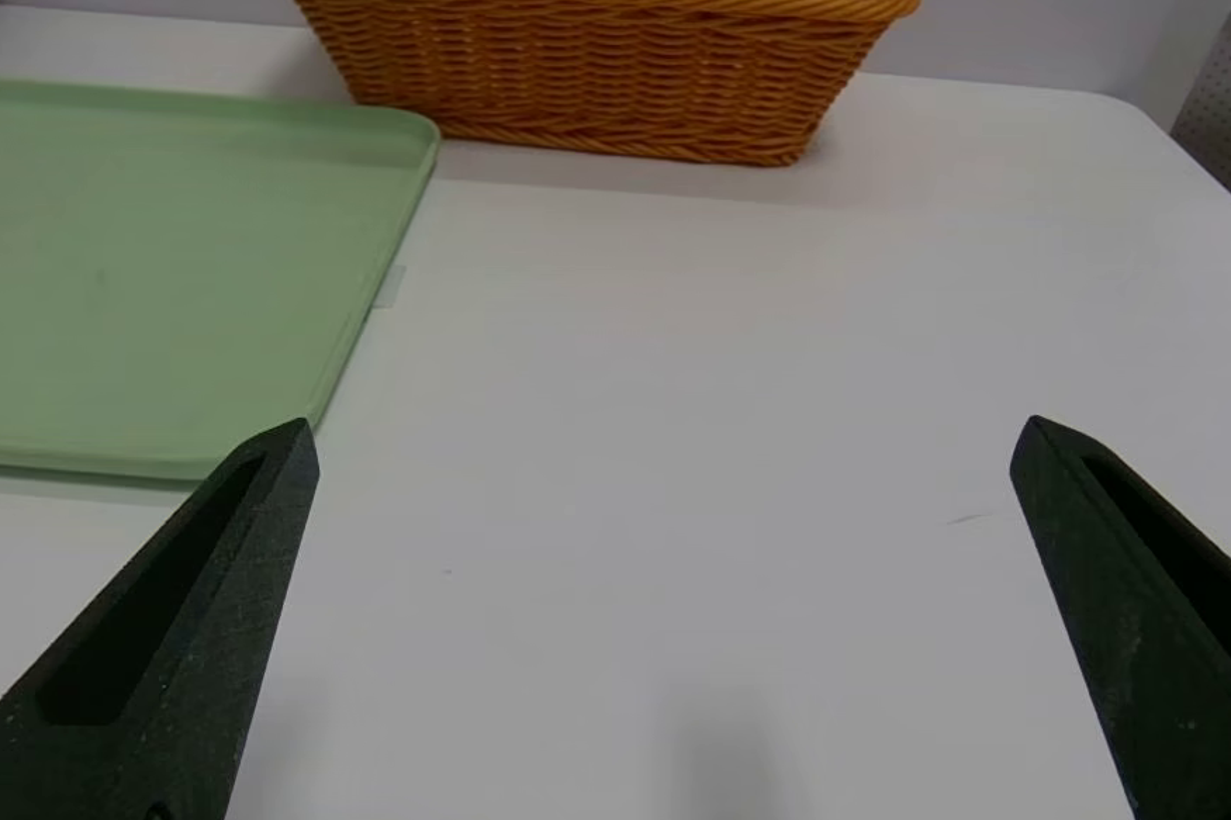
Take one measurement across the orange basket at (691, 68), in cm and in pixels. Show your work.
Physical size ≈ 23.9 cm
Edges: (339, 70), (854, 70)
Size in pixels = 854 - 339 = 515 px
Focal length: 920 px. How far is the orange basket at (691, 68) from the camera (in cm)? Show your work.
Depth = focal length * physical size / size in pixels = 920 * 23.9 / 515 = 42.7 cm
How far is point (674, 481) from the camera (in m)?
0.28
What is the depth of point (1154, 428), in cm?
31.2
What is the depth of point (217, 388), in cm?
29.6
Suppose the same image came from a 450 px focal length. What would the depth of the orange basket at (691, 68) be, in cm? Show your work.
Depth = focal length * physical size / size in pixels = 450 * 23.9 / 515 = 20.9 cm
